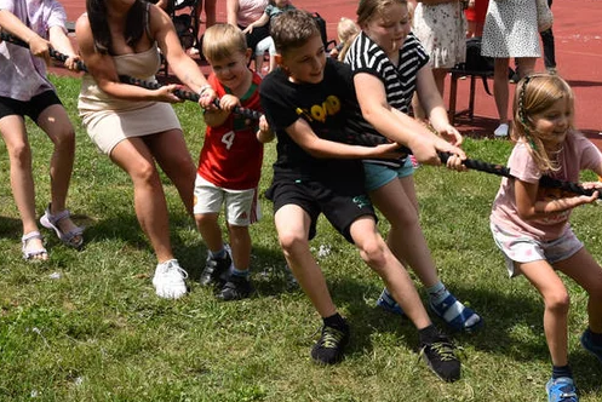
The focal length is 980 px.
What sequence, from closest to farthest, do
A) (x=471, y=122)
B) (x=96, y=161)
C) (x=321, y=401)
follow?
(x=321, y=401)
(x=96, y=161)
(x=471, y=122)

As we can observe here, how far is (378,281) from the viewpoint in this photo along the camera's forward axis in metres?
5.30

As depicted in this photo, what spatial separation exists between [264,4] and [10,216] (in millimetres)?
4311

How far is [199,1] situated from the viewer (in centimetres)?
1208

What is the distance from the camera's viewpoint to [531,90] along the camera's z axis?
3.69m

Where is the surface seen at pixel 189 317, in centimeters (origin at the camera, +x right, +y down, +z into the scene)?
(-53, 56, 482)

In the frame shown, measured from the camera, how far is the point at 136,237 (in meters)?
5.98

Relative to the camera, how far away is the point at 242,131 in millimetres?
4908

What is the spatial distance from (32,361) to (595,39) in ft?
46.0

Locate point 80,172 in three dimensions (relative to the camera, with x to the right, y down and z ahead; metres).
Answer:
(-1.59, -0.21, 7.22)

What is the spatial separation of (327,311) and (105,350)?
39.3 inches

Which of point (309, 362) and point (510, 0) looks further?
point (510, 0)

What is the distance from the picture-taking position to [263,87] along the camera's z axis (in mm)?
4352

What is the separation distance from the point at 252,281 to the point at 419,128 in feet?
5.02

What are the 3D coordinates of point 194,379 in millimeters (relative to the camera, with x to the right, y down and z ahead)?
(-444, 747, 4212)

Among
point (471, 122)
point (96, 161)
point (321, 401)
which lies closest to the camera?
point (321, 401)

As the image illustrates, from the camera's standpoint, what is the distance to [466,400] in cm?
400

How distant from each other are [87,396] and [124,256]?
1.69 metres

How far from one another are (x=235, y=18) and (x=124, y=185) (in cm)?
325

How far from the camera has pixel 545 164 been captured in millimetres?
3724

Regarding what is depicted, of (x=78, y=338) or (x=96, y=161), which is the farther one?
(x=96, y=161)

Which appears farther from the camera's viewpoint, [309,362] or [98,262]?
[98,262]

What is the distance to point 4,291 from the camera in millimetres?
5184
